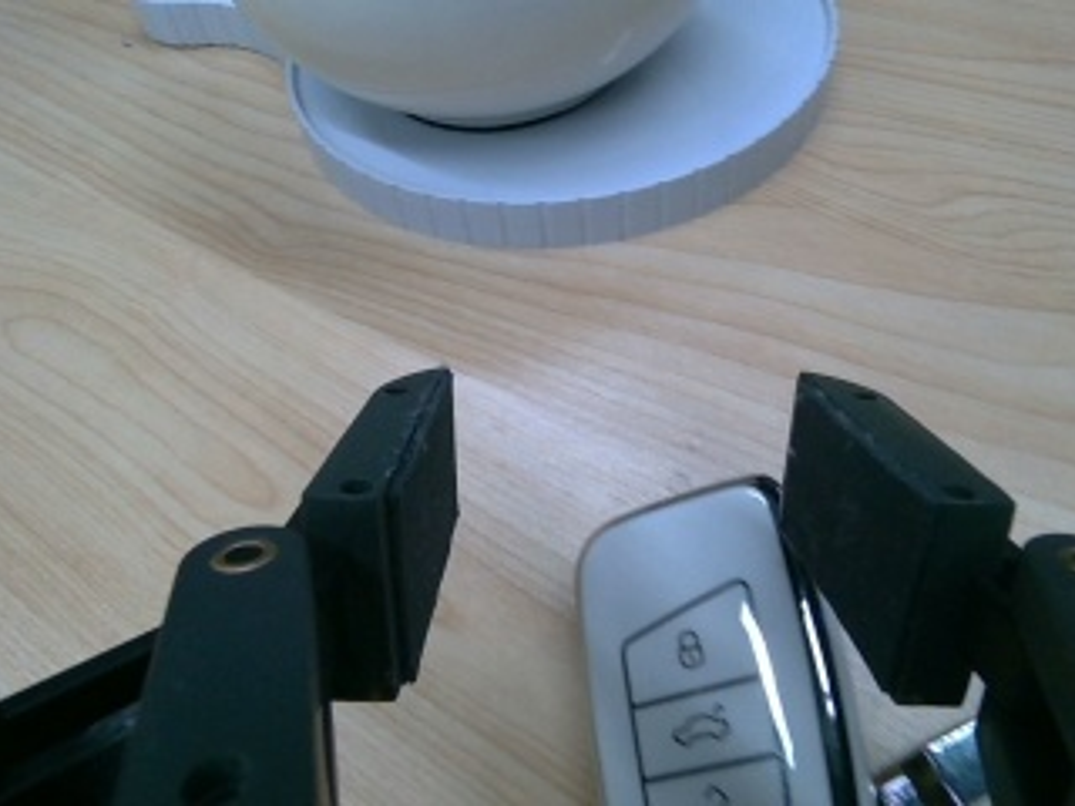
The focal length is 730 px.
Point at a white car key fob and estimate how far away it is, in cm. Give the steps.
Position in the image: (723, 730)
Opposite edges: (590, 666), (830, 637)
Apparent size = √((830 − 590)² + (666 − 637)²) = 242 px
Actual size ≈ 3.7 cm
Distance = focal length × actual size ÷ apparent size = 730 × 3.7 ÷ 242 = 11.2 cm
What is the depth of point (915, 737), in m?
0.12
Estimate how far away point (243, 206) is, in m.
0.21
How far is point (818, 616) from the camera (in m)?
0.11
